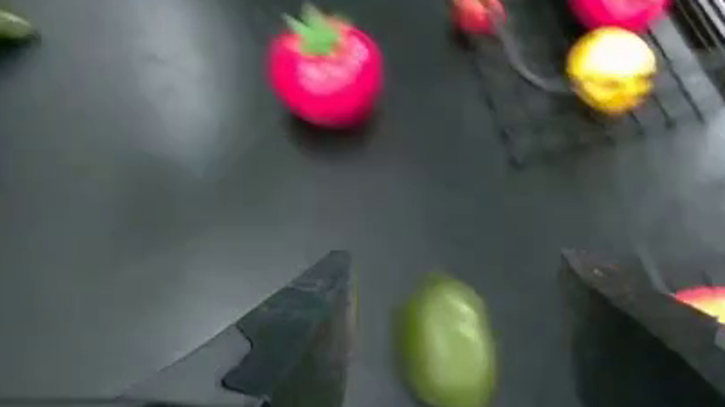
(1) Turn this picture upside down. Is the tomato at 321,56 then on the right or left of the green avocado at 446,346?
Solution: Right
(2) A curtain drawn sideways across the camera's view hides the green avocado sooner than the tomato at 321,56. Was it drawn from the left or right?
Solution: Right
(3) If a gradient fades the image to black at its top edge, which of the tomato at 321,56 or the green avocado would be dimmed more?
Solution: The tomato
